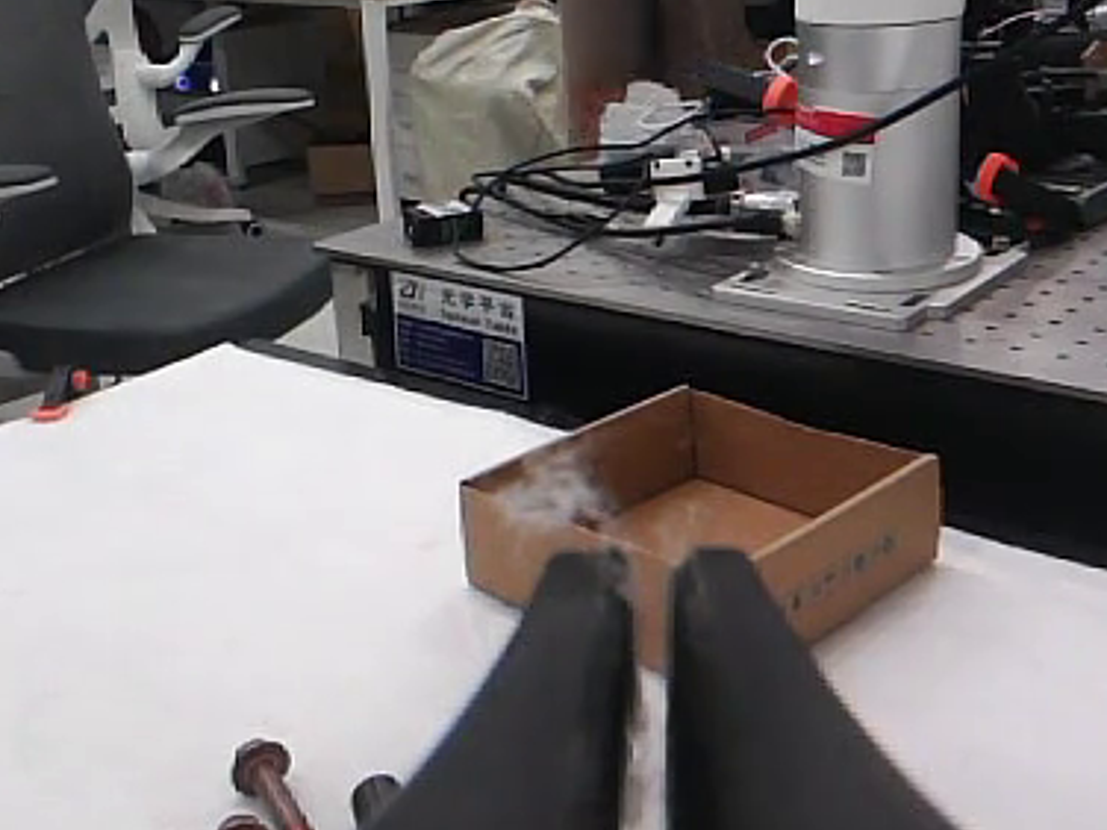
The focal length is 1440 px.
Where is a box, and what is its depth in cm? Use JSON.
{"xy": [846, 543], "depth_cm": 60.1}
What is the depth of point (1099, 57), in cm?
122.2
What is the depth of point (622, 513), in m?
0.708
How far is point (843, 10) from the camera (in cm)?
82.0
